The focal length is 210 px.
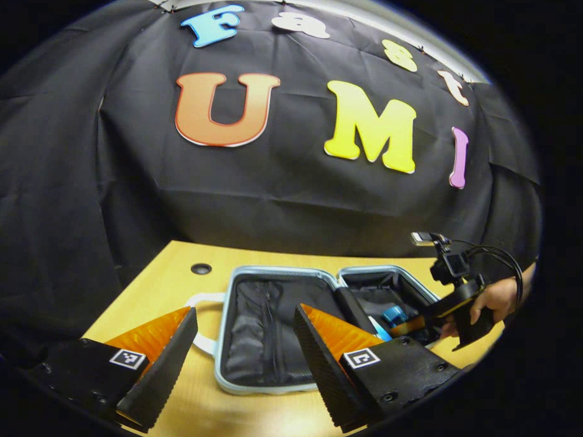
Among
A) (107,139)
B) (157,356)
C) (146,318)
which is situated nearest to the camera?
(157,356)

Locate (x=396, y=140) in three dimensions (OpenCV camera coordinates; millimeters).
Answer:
(351, -279, 543)

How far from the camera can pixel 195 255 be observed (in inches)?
18.94

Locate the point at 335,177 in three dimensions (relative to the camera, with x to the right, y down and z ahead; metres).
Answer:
(0.127, -0.129, 0.555)

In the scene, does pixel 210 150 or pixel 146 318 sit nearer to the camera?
pixel 146 318

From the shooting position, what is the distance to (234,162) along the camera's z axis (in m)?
0.502

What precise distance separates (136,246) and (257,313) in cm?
50.7

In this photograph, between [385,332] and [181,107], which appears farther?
[181,107]

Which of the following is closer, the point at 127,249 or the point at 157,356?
the point at 157,356

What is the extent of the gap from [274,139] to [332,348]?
529 millimetres

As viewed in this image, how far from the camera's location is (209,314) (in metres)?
0.292

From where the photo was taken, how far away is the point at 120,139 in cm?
37.5

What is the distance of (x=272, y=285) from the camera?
1.227 feet

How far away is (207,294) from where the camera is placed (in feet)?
0.941

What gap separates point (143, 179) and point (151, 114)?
0.223 meters

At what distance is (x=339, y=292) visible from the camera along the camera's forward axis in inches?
14.14

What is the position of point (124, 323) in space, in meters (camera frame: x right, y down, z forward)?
(-0.254, 0.194, 0.195)

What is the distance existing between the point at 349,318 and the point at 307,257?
0.327 meters

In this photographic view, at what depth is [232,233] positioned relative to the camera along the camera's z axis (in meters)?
0.567

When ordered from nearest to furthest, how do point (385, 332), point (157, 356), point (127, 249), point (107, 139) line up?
point (157, 356)
point (385, 332)
point (107, 139)
point (127, 249)

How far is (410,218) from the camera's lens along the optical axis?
2.090 feet

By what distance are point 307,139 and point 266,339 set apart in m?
0.524

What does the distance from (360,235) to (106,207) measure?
0.810 metres
